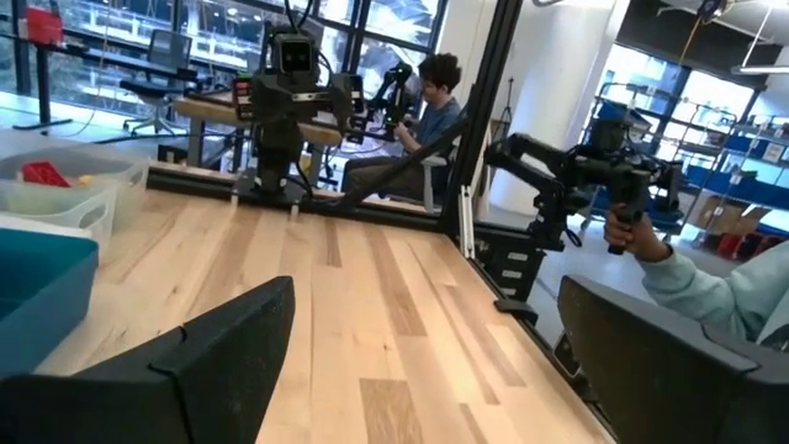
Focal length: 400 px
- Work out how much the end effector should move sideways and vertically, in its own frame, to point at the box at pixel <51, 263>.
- left: 32.0 centimeters, then down: 9.6 centimeters
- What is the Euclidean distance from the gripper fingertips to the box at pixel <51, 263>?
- 40.1 centimeters
